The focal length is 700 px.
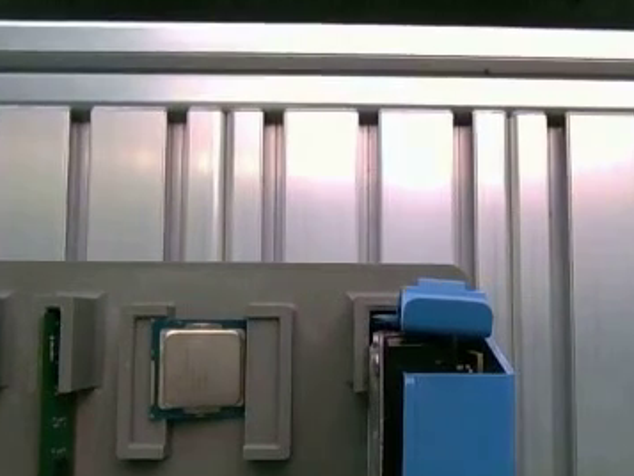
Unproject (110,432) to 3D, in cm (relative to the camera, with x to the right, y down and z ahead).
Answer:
(-7.9, 7.5, 27.4)

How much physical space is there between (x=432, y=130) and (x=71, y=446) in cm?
19.0

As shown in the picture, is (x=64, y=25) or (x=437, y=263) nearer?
(x=437, y=263)

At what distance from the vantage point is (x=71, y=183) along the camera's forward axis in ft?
0.980

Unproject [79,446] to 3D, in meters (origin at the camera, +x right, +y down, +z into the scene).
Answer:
(-0.091, 0.080, 0.274)

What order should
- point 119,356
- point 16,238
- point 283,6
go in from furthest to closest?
point 283,6
point 16,238
point 119,356

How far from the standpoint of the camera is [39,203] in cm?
29.5

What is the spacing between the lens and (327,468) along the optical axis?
0.270 metres

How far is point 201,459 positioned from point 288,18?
0.993m

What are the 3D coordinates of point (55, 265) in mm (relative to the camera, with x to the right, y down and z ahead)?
(-102, 11, 285)

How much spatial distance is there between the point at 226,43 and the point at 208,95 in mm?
23

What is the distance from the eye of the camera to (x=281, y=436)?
265 mm

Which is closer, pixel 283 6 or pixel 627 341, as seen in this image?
pixel 627 341

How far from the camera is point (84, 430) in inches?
10.83

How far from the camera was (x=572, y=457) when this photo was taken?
0.276m

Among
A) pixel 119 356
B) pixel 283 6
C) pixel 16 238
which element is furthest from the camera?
pixel 283 6

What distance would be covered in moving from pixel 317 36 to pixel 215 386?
15.0cm

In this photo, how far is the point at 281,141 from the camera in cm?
30.0

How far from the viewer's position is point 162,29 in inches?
11.97

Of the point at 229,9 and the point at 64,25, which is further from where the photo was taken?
the point at 229,9

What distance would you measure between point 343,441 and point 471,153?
0.425 feet

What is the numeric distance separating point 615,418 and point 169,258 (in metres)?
0.194

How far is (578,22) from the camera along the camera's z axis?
1142mm
